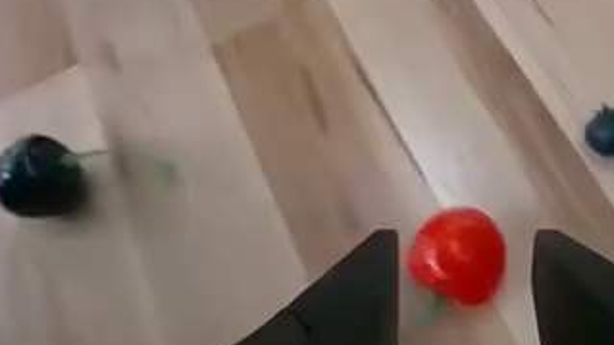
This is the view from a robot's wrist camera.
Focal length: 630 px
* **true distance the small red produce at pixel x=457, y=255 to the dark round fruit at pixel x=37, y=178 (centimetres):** 13
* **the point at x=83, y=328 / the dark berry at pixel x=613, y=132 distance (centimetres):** 17
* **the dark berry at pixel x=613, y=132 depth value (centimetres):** 17
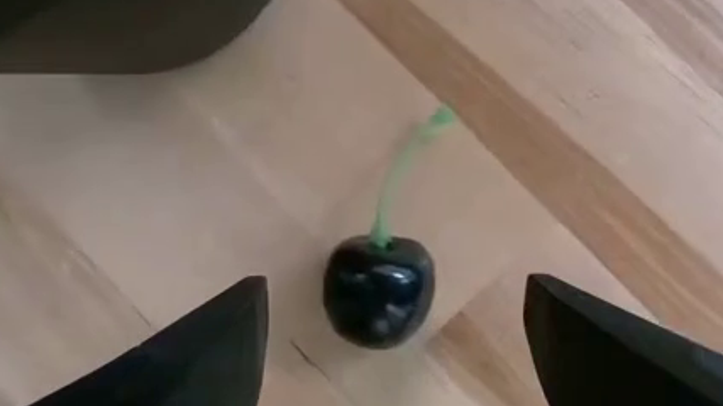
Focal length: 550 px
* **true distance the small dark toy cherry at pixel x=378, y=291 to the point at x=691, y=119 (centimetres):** 8
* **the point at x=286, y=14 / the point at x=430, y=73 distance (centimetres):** 4
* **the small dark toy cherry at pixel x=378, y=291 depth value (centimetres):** 11
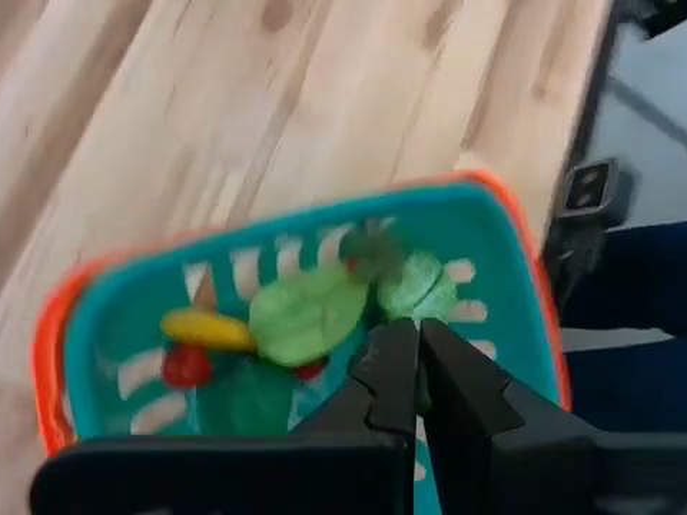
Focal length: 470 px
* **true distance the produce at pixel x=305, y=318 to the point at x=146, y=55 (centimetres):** 18
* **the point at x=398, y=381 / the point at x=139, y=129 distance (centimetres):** 26
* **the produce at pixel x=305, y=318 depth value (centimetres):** 26
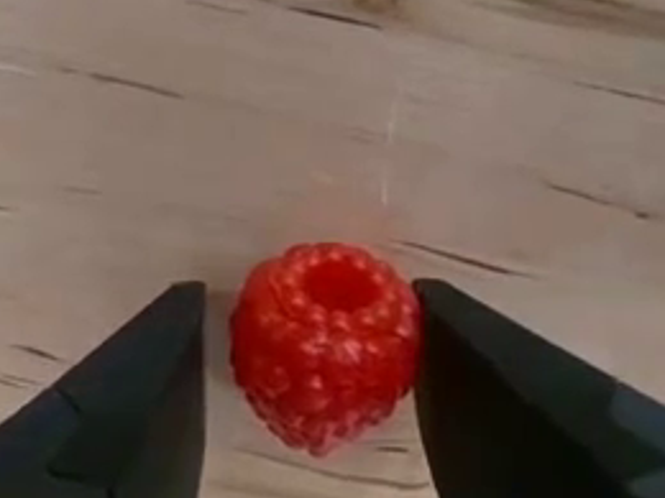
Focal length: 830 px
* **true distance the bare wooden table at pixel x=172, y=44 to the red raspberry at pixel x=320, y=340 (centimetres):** 4
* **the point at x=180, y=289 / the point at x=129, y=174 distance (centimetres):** 2
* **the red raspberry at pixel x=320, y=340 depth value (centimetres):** 10
